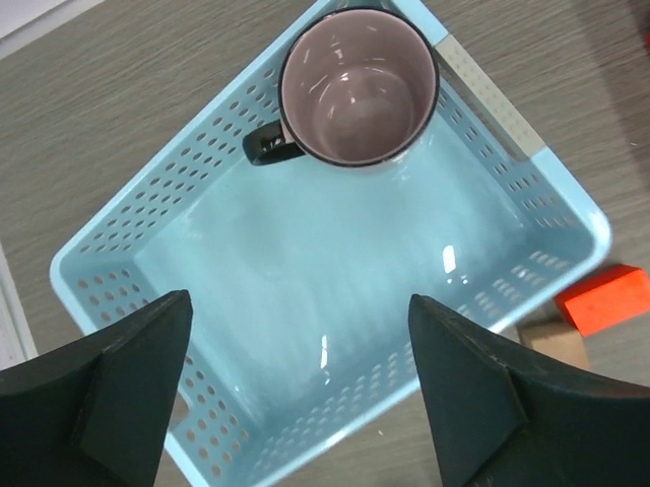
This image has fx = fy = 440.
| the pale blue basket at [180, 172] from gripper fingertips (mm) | 193 |
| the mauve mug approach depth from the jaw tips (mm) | 165 |
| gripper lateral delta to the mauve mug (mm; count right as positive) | +37 |
